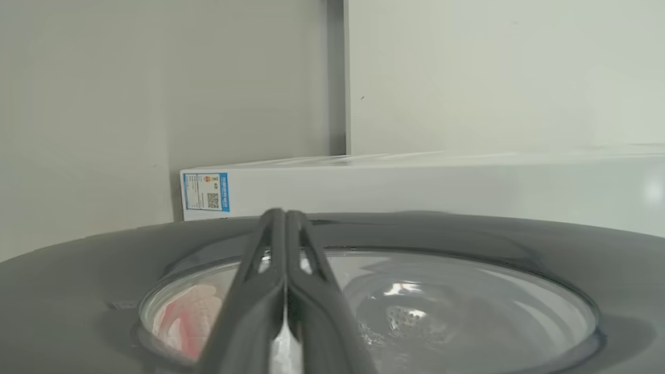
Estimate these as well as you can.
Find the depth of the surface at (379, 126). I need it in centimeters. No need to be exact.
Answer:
approx. 98 cm
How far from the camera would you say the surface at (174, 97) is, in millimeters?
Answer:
approx. 633 mm
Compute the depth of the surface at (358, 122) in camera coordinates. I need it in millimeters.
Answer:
approx. 1010 mm
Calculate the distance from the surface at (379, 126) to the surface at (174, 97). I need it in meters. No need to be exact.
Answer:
approx. 0.52 m
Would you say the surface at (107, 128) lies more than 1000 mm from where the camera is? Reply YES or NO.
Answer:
NO
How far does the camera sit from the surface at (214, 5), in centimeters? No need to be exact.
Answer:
approx. 71 cm
